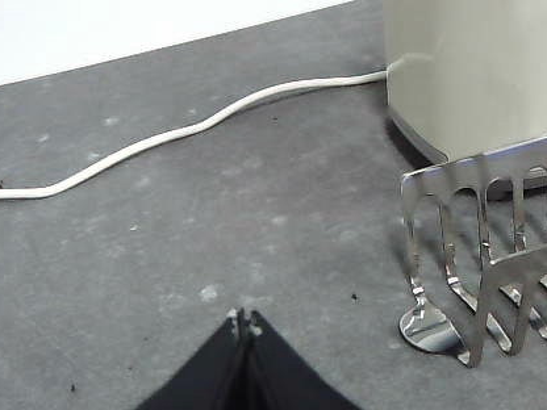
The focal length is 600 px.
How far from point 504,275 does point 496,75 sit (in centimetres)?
12.4

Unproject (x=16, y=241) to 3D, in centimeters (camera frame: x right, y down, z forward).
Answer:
(-17.5, 2.5, 40.0)

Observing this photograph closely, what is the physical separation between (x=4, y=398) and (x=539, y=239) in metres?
0.281

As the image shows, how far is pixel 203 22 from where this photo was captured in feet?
2.420

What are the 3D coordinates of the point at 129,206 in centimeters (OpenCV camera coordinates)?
(-10.1, 0.1, 41.4)

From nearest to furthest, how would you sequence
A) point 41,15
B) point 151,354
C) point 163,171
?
point 151,354, point 163,171, point 41,15

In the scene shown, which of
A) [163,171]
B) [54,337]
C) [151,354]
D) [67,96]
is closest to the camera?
[151,354]

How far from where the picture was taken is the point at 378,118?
46.9cm

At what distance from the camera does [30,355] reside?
0.996 feet

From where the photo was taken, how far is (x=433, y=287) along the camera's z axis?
0.986 feet

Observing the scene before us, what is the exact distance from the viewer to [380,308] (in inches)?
11.58

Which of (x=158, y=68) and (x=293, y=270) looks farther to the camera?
(x=158, y=68)

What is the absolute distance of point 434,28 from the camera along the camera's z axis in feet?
1.061

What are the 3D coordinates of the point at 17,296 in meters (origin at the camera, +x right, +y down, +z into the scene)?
(-0.152, 0.054, 0.348)

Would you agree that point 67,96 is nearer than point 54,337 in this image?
No

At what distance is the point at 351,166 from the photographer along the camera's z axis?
16.29 inches

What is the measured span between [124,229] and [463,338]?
0.734 feet

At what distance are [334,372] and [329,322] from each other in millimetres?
31

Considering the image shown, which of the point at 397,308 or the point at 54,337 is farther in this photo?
the point at 54,337

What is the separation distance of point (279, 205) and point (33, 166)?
0.769ft

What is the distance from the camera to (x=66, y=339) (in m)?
0.309

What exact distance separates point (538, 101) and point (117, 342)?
9.72 inches

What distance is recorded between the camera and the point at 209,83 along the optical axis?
23.37 inches
